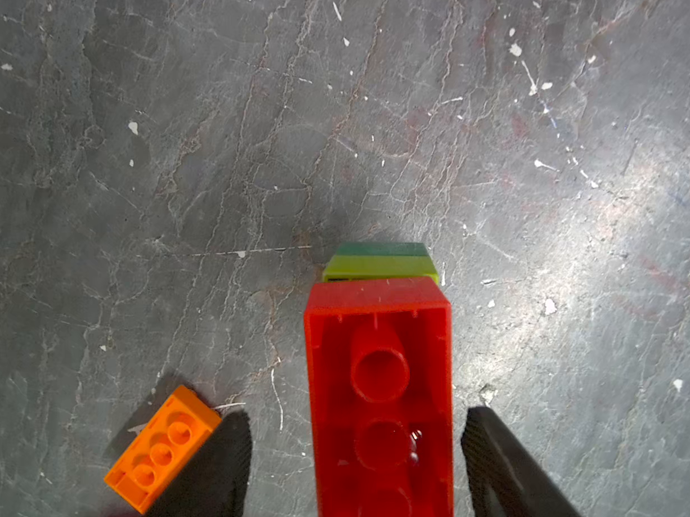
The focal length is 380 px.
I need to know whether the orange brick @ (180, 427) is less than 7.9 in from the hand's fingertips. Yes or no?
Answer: yes
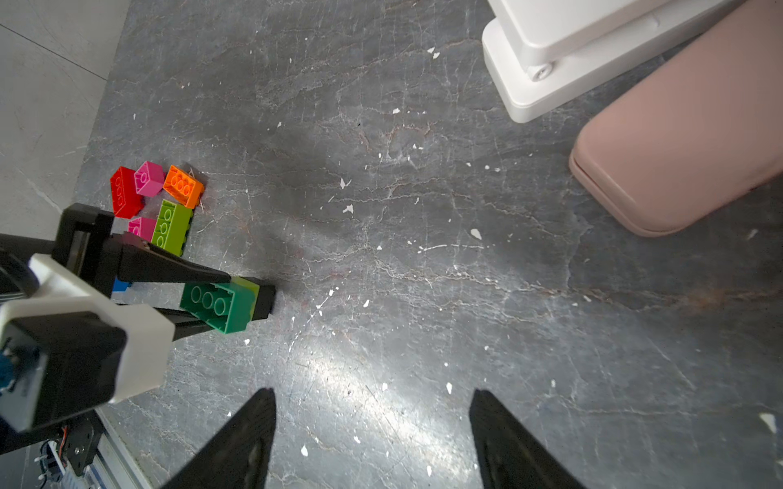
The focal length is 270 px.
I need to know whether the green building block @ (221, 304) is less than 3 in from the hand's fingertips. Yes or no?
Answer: no
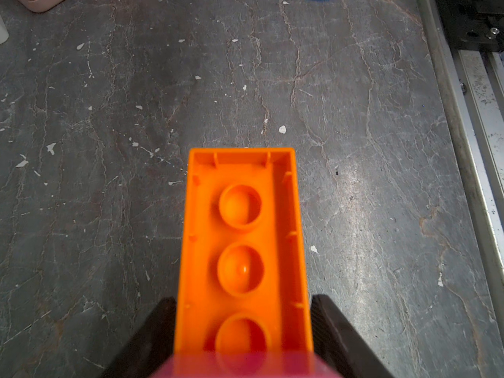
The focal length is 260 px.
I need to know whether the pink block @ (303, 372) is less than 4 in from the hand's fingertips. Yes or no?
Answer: yes
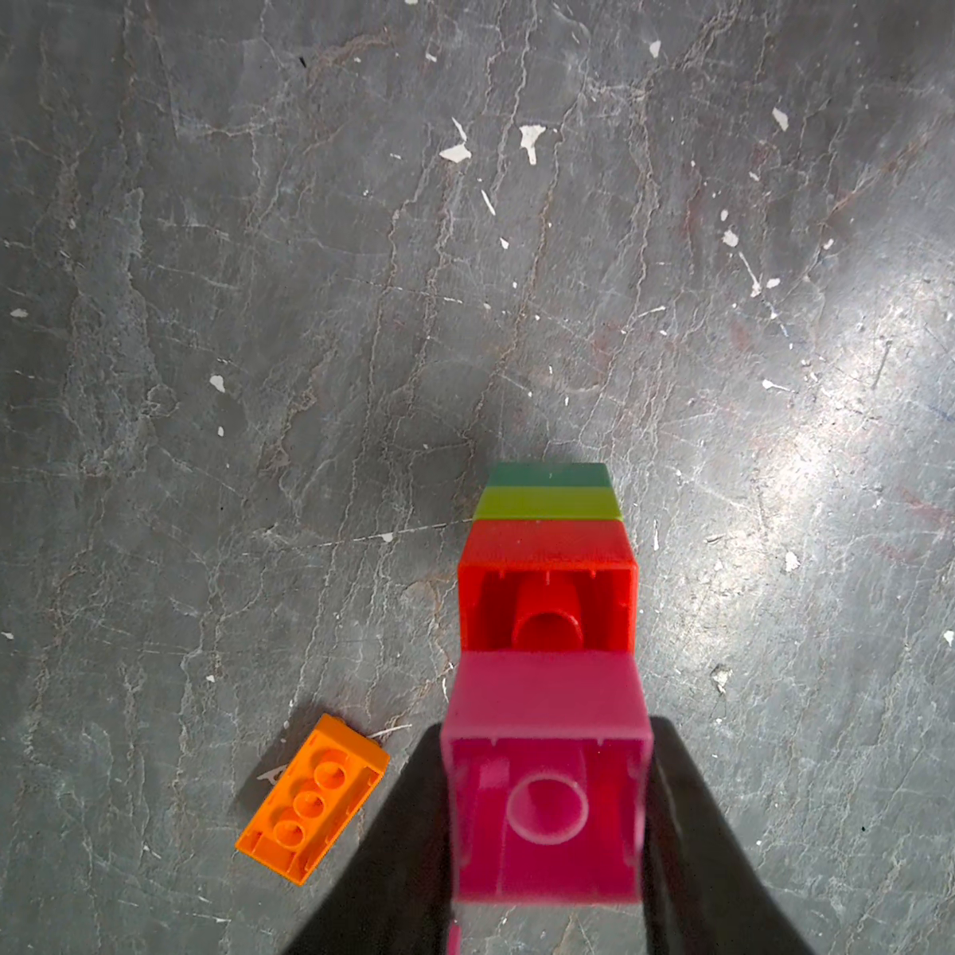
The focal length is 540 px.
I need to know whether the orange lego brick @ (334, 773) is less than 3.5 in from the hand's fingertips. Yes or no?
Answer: no
